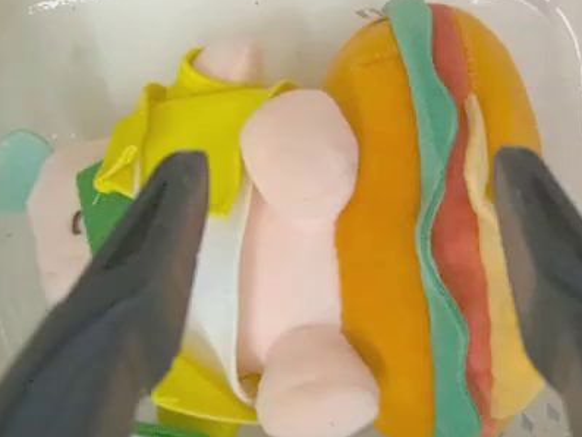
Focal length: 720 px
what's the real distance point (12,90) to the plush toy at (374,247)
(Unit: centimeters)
16.2
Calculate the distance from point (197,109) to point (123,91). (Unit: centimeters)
8.0
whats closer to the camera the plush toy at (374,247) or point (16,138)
plush toy at (374,247)
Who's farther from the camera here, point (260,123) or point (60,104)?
point (60,104)
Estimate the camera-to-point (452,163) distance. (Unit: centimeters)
17.7
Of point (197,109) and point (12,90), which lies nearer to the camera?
point (197,109)
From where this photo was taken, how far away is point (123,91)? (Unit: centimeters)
27.3
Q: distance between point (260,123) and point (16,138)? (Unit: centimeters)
12.9
